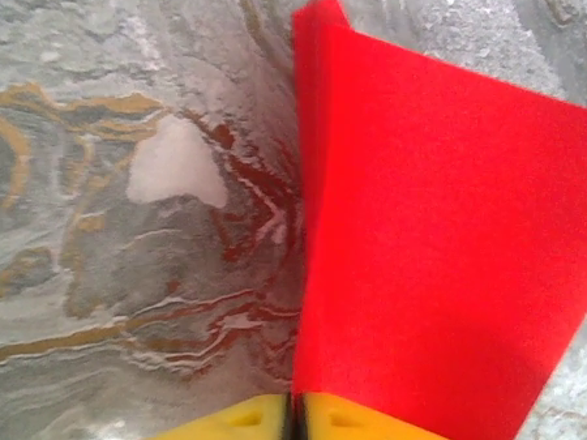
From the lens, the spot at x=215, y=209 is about 10.8 centimetres away.
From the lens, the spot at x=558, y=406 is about 22.2 centimetres away.
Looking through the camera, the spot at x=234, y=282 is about 11.2 centimetres away.
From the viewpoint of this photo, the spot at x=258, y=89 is 11.3 centimetres away.
